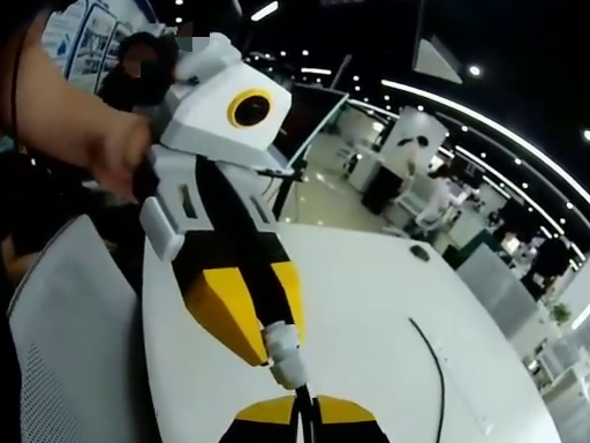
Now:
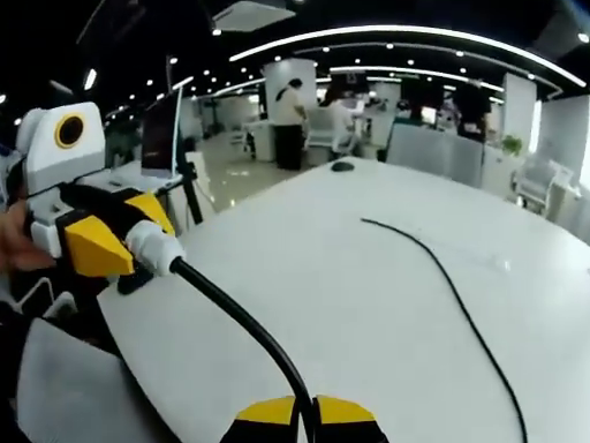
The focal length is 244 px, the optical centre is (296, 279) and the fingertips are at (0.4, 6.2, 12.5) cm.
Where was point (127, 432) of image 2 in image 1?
[106, 369]
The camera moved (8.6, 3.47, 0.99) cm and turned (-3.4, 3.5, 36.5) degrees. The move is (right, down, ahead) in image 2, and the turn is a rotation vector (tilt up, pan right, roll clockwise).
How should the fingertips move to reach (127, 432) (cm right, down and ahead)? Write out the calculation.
In image 1: (106, 369)
Lens distortion: too large to triangulate
Depth by eye ~ 20.4 cm
Right of the camera ~ -21.2 cm
Down from the camera ~ 19.0 cm
Offset = (right, down, depth) - fingertips = (-21.2, 19.0, 20.4) - (0.4, 6.2, 12.5) = (-21.6, 12.8, 7.9) cm
Between the fingers? no
